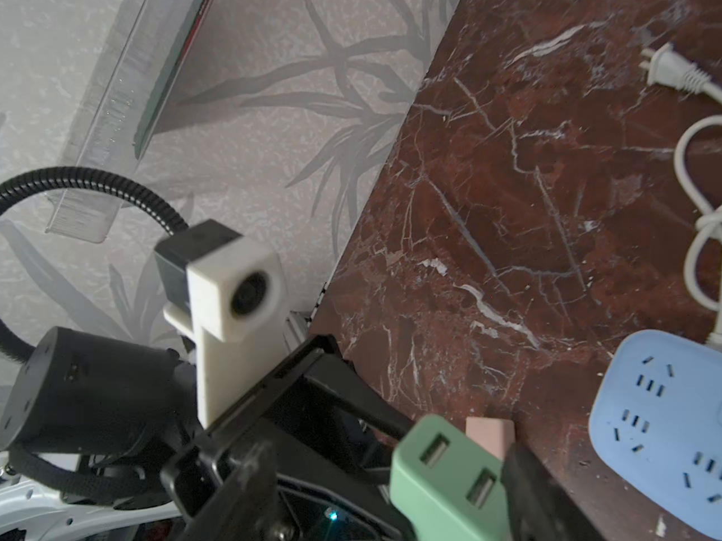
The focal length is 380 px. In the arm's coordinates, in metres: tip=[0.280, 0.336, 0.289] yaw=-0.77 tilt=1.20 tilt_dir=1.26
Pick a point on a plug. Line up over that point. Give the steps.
Plug: pixel (448, 498)
Spot straight below the gripper: (676, 466)
Gap right in the picture: about -0.010 m
Gap up in the picture: about -0.010 m
Picture right, in the arm's axes = (cos(yaw), sin(yaw)) = (cos(-0.77), sin(-0.77)) = (0.718, -0.696)
Picture up, in the arm's axes = (-sin(yaw), cos(yaw)) = (0.696, 0.718)
Move = gap right * picture right + gap up * picture up = -0.010 * (0.718, -0.696) + (-0.010) * (0.696, 0.718) = (-0.014, 0.000) m
Target = tip + move = (0.280, 0.336) + (-0.014, 0.000) = (0.266, 0.336) m
Length of the move = sqrt((-0.014)^2 + 0.000^2) = 0.014 m
Lined up to begin with (within 0.02 m)? 0.014 < 0.02, so yes
